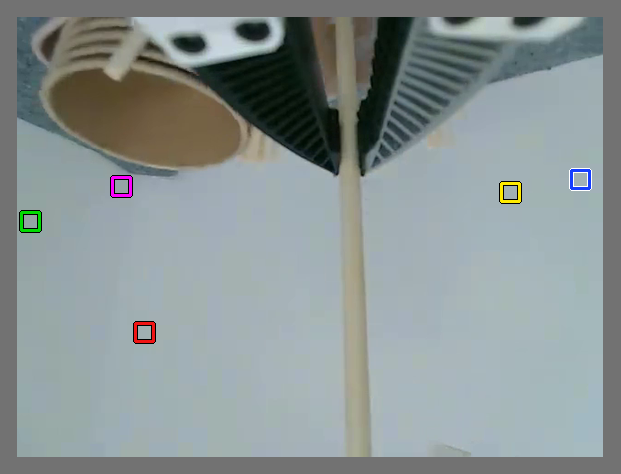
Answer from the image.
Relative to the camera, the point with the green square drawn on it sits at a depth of 0.597m.
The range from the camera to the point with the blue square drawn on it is 0.369m.
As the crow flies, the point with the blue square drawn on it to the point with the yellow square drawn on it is 0.057m.
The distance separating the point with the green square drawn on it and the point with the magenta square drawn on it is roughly 0.149m.
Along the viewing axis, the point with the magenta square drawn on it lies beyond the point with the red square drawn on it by 0.096m.
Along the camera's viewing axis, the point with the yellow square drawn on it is 0.393m out.
